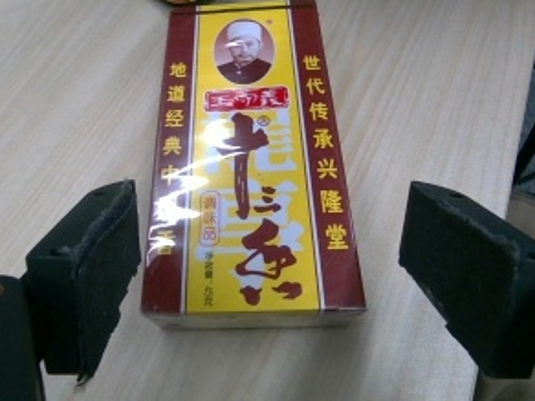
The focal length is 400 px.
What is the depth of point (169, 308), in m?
0.103
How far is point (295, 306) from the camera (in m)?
0.101
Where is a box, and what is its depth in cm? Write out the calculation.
Pixel: (251, 158)
Edges: (157, 167), (342, 161)
Size in pixels = sqrt((342 - 157)**2 + (167 - 161)**2) = 185 px
Actual size ~ 5.6 cm
Depth = focal length * actual size / size in pixels = 400 * 5.6 / 185 = 12.1 cm
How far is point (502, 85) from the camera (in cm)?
16.0
